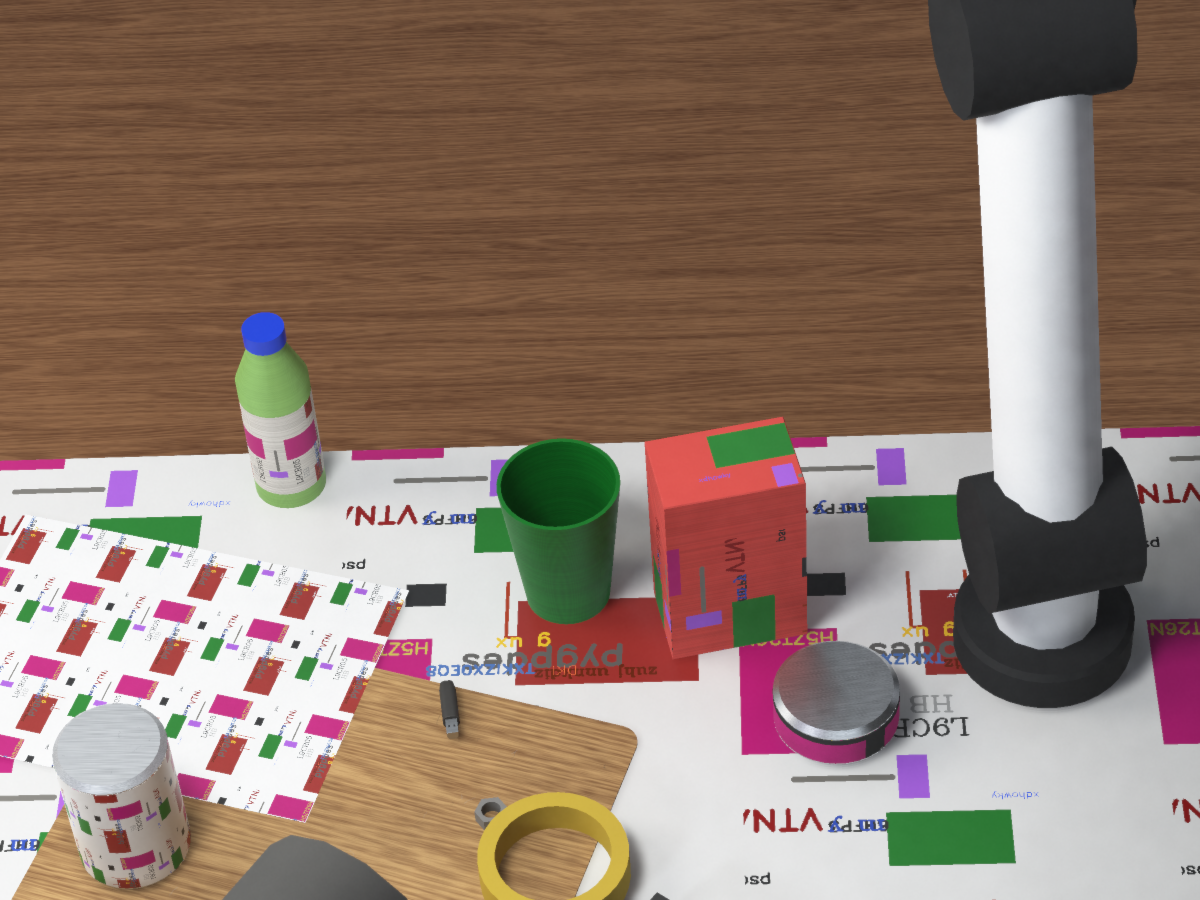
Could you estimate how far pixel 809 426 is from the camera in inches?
126.66

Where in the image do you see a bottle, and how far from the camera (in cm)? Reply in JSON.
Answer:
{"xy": [278, 416], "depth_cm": 225.4}

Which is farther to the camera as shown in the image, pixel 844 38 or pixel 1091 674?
pixel 844 38

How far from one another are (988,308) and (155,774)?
605mm

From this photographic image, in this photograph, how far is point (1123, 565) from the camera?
208.6 centimetres

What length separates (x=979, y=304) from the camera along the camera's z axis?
332.4 centimetres

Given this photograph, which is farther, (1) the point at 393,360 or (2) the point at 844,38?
(2) the point at 844,38

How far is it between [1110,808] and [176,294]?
1571 millimetres

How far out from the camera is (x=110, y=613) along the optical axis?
2261 millimetres

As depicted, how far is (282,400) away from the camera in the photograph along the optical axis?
2.245m

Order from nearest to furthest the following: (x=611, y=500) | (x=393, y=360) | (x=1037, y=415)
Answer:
1. (x=1037, y=415)
2. (x=611, y=500)
3. (x=393, y=360)

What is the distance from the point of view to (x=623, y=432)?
3225mm

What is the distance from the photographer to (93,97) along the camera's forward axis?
3630 millimetres

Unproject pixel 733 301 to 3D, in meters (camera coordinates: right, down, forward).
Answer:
(0.140, -0.156, 3.347)

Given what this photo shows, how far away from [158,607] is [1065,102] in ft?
2.488

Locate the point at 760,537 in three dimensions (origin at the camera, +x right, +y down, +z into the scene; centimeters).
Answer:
(10.7, 5.8, 213.3)

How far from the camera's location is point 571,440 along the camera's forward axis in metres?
2.199

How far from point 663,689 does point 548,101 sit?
1504 millimetres
